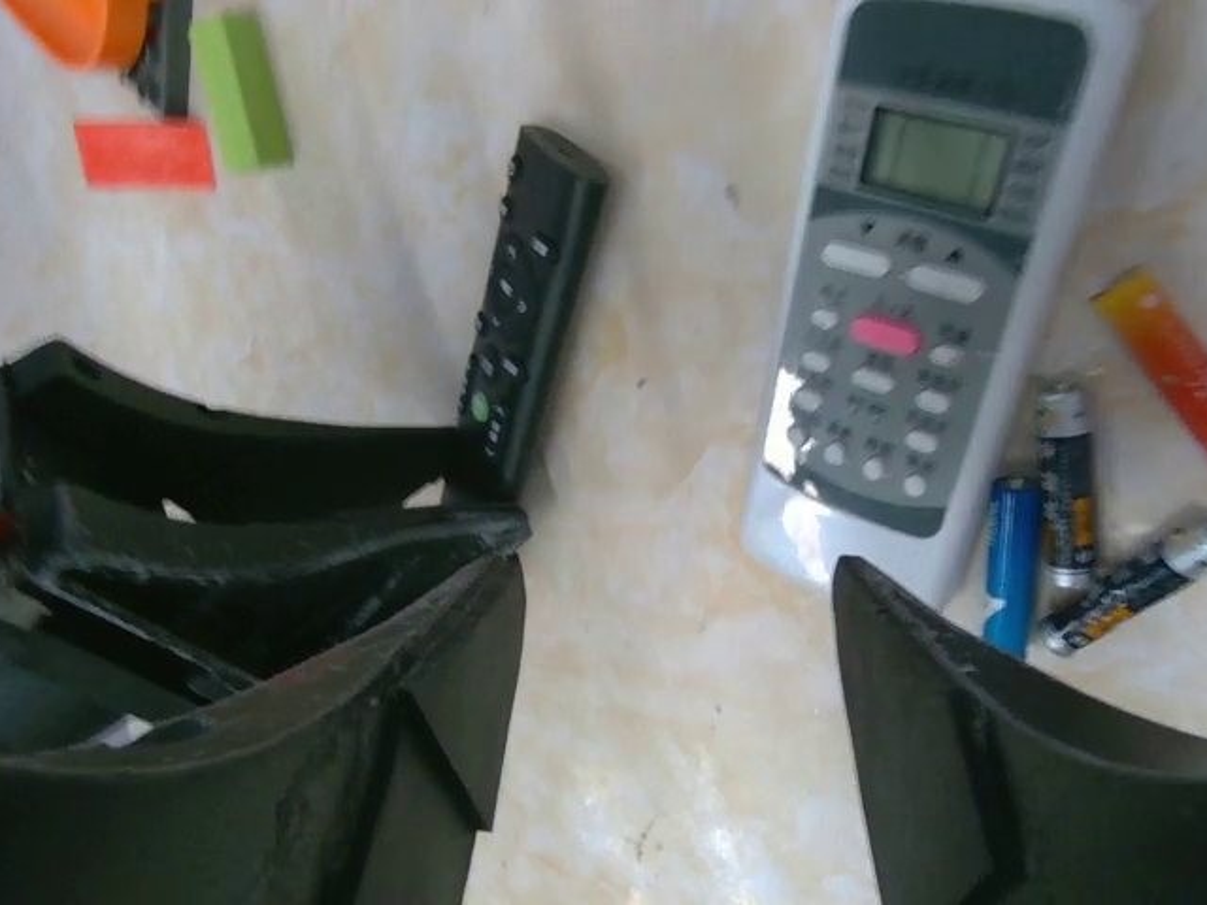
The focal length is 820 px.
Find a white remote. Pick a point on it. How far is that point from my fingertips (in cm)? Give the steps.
Where the fingertips would meet: at (672, 570), depth ≈ 14.9 cm
White remote: at (974, 89), depth ≈ 14.3 cm
Forward = object depth - fingertip depth = 14.3 - 14.9 = -0.6 cm
Right of the fingertips ≈ 5.3 cm
Down from the fingertips ≈ -8.6 cm
Distance = √(forward² + right² + down²) = √((-0.6)² + 5.3² + (-8.6)²) = 10.1 cm
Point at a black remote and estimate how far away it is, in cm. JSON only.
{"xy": [551, 202], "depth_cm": 20.9}
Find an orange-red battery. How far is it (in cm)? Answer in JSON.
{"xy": [1196, 387], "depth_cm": 14.6}
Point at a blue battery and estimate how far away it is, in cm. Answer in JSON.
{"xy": [1019, 498], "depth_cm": 17.0}
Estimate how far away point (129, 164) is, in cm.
32.6
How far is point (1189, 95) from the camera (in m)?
0.139
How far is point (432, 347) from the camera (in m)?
0.284
